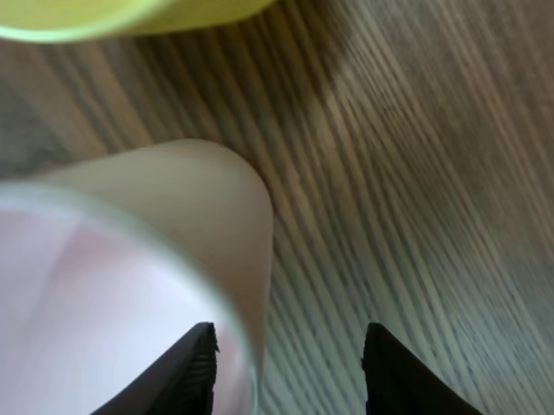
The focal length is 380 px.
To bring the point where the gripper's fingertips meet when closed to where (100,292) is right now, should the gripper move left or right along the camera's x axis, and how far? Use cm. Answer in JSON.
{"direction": "left", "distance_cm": 6.2}

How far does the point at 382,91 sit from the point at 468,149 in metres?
0.04

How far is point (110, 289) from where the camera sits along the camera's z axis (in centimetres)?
13.1

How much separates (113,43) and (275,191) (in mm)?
79

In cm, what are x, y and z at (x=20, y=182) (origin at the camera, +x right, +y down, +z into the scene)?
(-11.1, -1.1, 16.6)

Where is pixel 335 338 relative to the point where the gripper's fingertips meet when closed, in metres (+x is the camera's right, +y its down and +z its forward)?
(0.023, 0.024, 0.069)

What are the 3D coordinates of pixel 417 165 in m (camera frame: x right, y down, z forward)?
(0.050, -0.015, 0.131)

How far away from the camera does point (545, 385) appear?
0.15 m

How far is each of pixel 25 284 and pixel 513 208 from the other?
0.513 feet

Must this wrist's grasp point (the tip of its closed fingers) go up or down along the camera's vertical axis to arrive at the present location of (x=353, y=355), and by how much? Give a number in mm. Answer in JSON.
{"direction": "down", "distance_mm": 32}

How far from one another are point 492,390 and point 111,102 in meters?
0.20

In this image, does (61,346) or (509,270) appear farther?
(509,270)

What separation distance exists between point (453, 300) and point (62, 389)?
13.7 centimetres

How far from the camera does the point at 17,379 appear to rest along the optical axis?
0.10 meters

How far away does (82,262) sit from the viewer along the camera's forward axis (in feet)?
0.41

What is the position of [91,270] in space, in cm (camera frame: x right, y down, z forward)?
(-6.2, 2.1, 12.7)

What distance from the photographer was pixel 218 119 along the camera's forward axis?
0.14 m

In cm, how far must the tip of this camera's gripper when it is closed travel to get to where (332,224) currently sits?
6.0

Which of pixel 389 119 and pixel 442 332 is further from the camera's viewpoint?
pixel 442 332

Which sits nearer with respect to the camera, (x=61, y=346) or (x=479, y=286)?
(x=61, y=346)

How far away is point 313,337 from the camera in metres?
0.17

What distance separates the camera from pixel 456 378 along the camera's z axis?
159 mm

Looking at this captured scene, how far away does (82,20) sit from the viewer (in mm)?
52

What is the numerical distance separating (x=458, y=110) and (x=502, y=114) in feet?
0.05

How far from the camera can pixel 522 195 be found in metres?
0.13
